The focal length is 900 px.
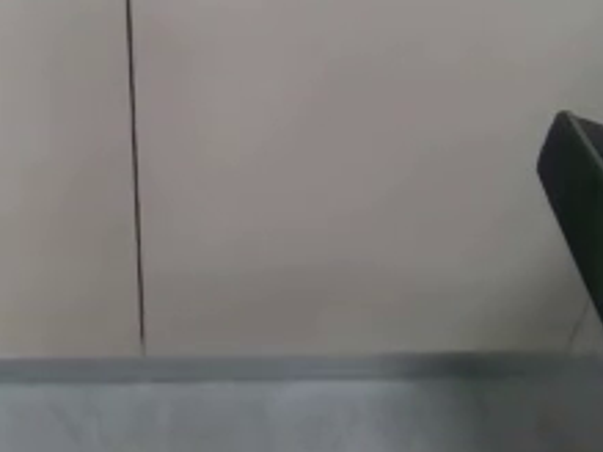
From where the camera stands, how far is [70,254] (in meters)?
0.736

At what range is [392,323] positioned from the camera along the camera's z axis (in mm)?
857

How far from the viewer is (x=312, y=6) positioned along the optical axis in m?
0.600

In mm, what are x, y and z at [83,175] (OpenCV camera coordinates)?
(-170, -39, 676)

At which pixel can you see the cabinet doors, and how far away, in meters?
[139, 12], 0.582 meters

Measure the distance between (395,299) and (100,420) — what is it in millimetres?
329

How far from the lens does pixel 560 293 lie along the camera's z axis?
853mm

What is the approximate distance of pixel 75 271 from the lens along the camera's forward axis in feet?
2.461

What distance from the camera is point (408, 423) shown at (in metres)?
0.948

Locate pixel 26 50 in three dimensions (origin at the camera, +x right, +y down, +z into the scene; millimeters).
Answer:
(-190, -121, 588)

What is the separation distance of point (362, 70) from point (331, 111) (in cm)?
4.0

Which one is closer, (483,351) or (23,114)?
(23,114)

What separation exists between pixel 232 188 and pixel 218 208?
2.3cm

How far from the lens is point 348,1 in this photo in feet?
1.973

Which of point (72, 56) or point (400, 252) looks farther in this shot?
point (400, 252)

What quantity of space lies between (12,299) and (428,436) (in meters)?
0.446

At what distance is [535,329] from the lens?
2.908ft

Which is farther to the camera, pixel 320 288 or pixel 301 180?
pixel 320 288
